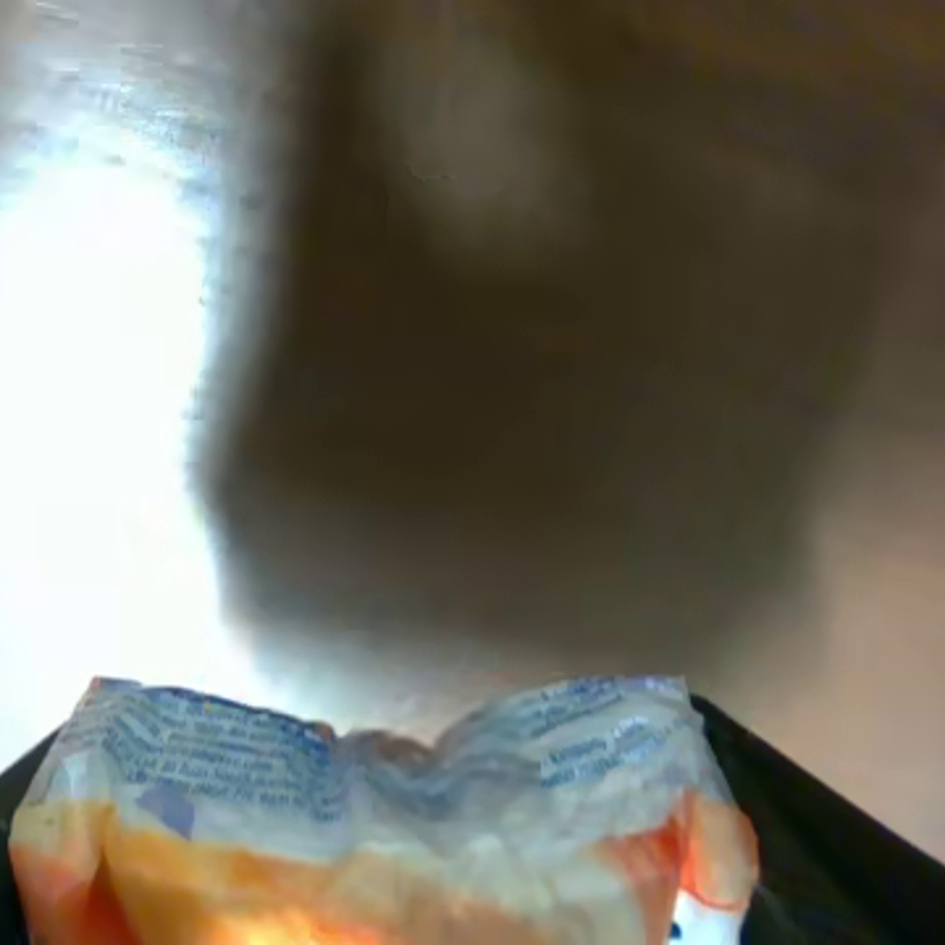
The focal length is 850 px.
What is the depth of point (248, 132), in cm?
8.6
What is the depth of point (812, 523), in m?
0.108
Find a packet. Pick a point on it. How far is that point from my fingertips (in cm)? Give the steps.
Where the fingertips would meet: at (363, 782), depth ≈ 9.5 cm
Packet: at (224, 825), depth ≈ 6.8 cm
Forward = object depth − fingertip depth = 6.8 − 9.5 = -2.7 cm
Right of the fingertips ≈ -1.1 cm
Down from the fingertips ≈ -0.6 cm
Straight-line distance = √(forward² + right² + down²) = √((-2.7)² + (-1.1)² + (-0.6)²) = 3.0 cm
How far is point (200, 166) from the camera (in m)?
0.088
